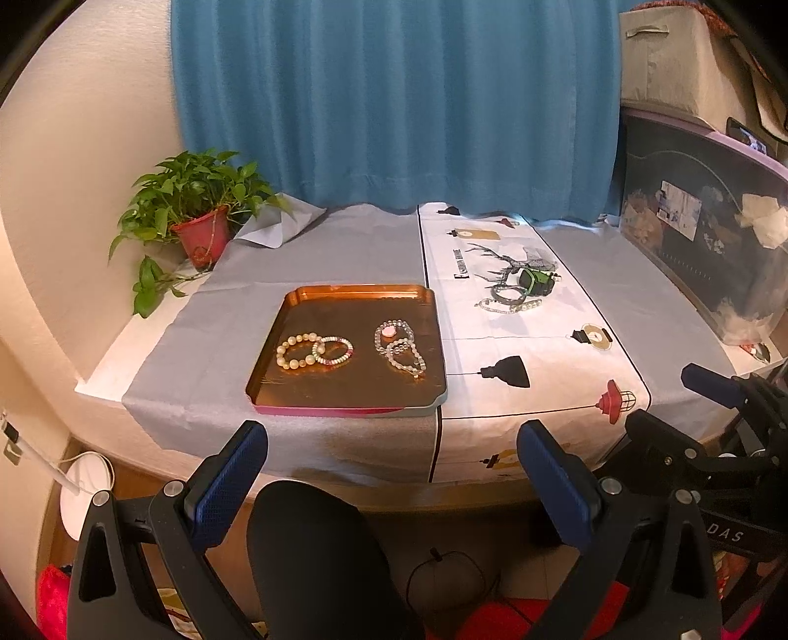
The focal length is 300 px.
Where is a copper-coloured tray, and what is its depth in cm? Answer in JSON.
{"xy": [315, 394], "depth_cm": 35.9}
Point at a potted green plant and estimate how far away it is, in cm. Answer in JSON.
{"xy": [197, 217], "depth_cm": 56.2}
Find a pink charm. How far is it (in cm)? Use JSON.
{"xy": [393, 331], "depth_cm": 43.5}
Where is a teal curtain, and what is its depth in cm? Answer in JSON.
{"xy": [394, 99], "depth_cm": 57.5}
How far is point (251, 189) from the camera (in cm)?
59.9
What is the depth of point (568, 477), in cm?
6.9
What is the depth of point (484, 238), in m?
0.680
